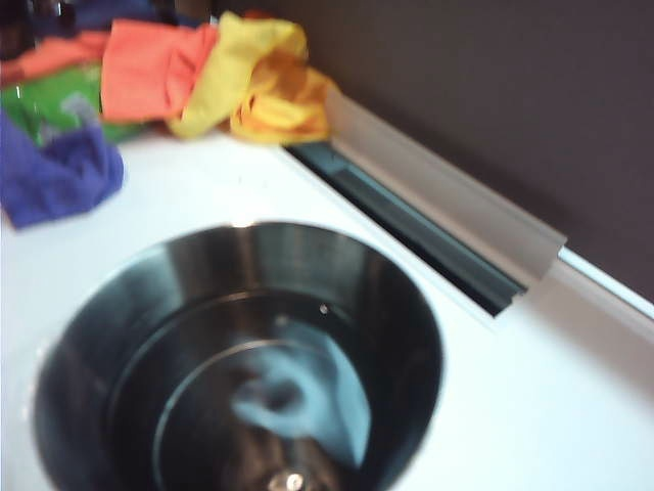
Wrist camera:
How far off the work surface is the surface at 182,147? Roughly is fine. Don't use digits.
zero centimetres
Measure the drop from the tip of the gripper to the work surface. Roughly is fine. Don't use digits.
twenty-four centimetres
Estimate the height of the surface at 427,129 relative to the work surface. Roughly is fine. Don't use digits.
seven centimetres
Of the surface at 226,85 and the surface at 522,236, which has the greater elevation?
the surface at 226,85
